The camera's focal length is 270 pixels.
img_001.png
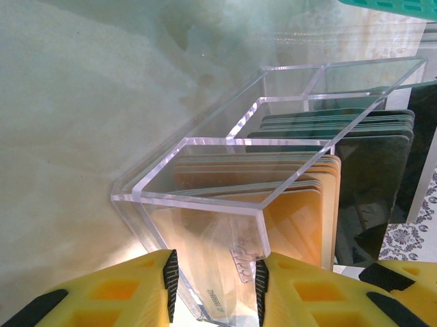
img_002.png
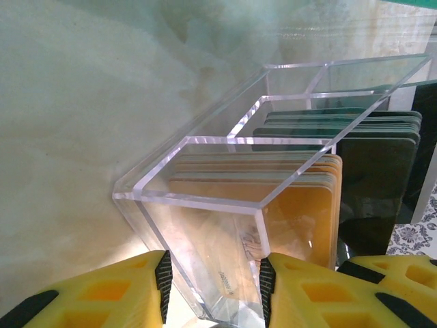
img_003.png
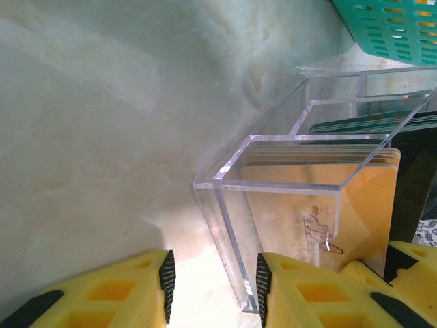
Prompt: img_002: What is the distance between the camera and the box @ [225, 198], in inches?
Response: 3.1 in

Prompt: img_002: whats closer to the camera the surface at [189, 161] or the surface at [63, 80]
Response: the surface at [63, 80]

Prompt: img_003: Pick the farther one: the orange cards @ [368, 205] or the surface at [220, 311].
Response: the surface at [220, 311]

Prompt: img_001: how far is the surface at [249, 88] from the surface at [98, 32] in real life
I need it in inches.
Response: 3.0 in

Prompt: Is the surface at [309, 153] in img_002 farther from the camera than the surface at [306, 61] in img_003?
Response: no

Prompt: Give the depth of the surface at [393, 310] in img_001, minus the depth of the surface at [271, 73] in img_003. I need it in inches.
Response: -2.6 in

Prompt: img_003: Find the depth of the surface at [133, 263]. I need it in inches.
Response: 3.1 in

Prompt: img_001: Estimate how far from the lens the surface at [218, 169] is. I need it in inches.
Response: 3.5 in

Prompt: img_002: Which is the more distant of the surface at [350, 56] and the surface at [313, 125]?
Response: the surface at [350, 56]

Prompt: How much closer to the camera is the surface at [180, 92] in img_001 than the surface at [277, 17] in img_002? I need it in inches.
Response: 1.2 in

